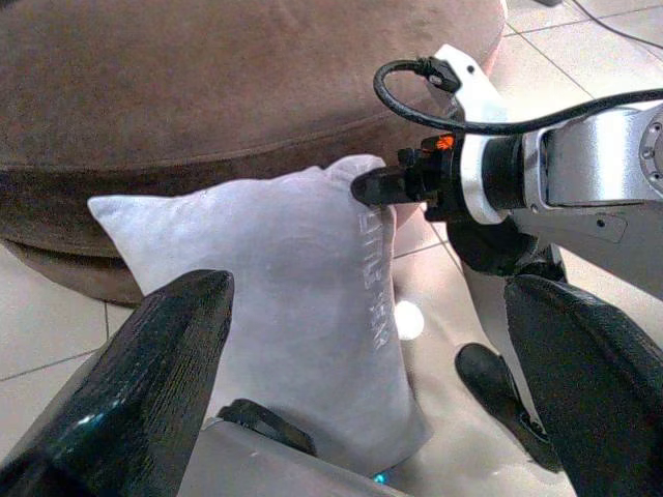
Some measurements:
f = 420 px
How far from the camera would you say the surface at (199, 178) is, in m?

roughly 0.388m

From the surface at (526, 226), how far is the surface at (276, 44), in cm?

roughly 27.9cm

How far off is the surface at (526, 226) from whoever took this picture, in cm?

roughly 35.9cm

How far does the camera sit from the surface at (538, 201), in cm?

roughly 23.2cm

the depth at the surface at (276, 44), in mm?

roughly 385mm

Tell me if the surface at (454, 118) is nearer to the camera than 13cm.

no

